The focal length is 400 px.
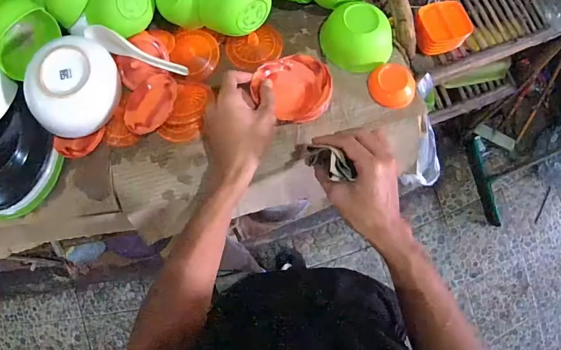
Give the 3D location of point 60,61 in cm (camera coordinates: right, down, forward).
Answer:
(-29.6, -14.2, 45.5)

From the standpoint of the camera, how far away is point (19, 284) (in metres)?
1.362

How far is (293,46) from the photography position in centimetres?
56.7

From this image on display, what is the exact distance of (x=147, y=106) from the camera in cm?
51.9

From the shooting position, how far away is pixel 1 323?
1.342 m

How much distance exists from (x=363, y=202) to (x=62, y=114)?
409 mm

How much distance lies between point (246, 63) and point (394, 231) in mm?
312

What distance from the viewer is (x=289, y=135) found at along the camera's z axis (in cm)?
53.0

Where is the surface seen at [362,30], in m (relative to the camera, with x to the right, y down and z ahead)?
(0.118, -0.198, 0.516)

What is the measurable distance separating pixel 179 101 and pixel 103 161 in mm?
140

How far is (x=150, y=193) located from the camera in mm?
519

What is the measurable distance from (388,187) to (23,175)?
507mm

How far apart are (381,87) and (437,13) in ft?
0.641

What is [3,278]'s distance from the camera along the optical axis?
1341mm

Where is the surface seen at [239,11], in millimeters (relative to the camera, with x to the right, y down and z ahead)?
(-54, -216, 490)

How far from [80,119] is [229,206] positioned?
0.244 meters

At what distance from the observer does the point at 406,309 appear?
0.458 m

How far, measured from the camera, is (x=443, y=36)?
0.561m
